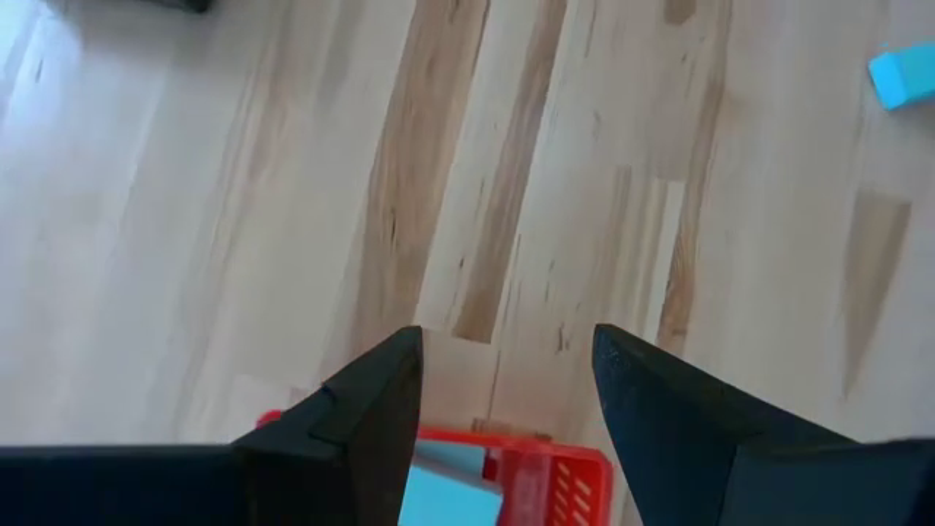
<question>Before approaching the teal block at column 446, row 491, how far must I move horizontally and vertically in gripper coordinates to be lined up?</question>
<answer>left by 2.2 cm; down by 12.0 cm</answer>
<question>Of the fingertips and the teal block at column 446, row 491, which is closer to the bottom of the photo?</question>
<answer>the teal block at column 446, row 491</answer>
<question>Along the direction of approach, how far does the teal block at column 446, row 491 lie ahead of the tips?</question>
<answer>about 7.6 cm</answer>
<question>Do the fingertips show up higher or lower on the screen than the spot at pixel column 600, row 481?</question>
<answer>higher</answer>
